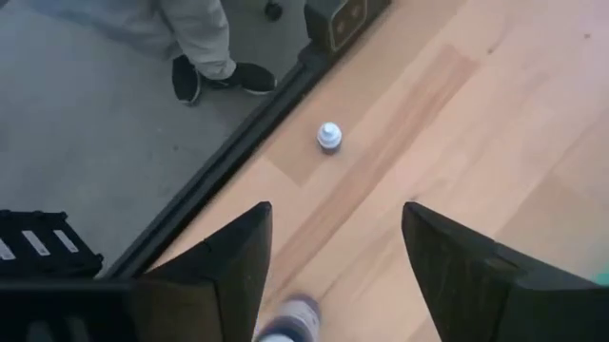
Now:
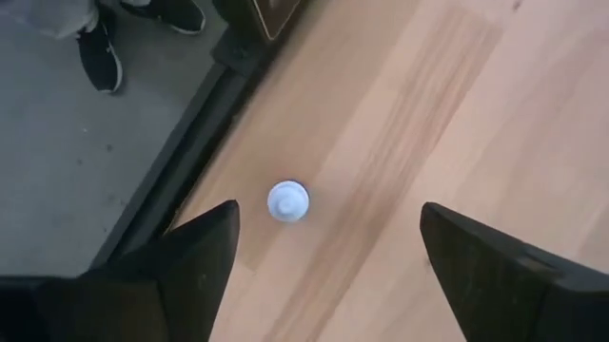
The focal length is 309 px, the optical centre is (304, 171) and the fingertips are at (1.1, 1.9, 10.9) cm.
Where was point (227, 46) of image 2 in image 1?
[307, 52]
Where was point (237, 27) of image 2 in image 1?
[316, 41]
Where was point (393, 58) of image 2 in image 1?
[407, 71]
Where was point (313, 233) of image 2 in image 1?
[339, 168]
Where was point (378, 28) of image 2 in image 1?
[400, 54]
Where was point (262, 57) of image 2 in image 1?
[326, 61]
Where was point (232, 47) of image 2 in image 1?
[309, 53]
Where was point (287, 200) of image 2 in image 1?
[330, 132]
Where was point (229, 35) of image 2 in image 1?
[311, 45]
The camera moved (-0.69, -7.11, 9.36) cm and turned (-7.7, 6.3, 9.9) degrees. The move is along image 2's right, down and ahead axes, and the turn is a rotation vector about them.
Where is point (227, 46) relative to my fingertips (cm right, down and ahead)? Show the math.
In image 1: (307, 52)
Lens distortion: small
With the camera's turn undone = (307, 52) rotated by (7.7, -6.3, -9.9) degrees = (246, 5)
Disparity in y = 5 - 46 = -41 px
Pixels from centre = 5 - 171 = -166 px
Depth = (focal length × move down - pixels from centre × move ahead) / disparity = (309 × (-7.11) - (-166) × 9.36) / (-41) = (-2196.99 - (-1553.76)) / (-41) = -643.23 / (-41) = 15.7 cm
Right of the camera = (x - centre x) × depth / focal length = (227 - 304) × 15.7 / 309 = -3.9 cm
Down from the camera = (y - centre y) × depth / focal length = (46 - 171) × 15.7 / 309 = -6.4 cm
From the fingertips = (right, down, depth) - fingertips = (-3.9, -6.4, 15.7) - (1.1, 1.9, 10.9) = (-5.0, -8.3, 4.8) cm
Is that point where the fingertips would close? no
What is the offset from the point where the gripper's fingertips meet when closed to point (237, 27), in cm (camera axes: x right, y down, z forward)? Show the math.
In image 1: (316, 41)
Lens distortion: small
With the camera's turn undone = (316, 41) rotated by (7.7, -6.3, -9.9) degrees = (254, -9)
Disparity in y = -9 - 27 = -36 px
Pixels from centre = -9 - 171 = -180 px
Depth = (focal length × move down - pixels from centre × move ahead) / disparity = (309 × (-7.11) - (-180) × 9.36) / (-36) = (-2196.99 - (-1684.8)) / (-36) = -512.19 / (-36) = 14.2 cm
Right of the camera = (x - centre x) × depth / focal length = (237 - 304) × 14.2 / 309 = -3.1 cm
Down from the camera = (y - centre y) × depth / focal length = (27 - 171) × 14.2 / 309 = -6.6 cm
From the fingertips = (right, down, depth) - fingertips = (-3.1, -6.6, 14.2) - (1.1, 1.9, 10.9) = (-4.2, -8.5, 3.3) cm
Is that point where the fingertips would close? no
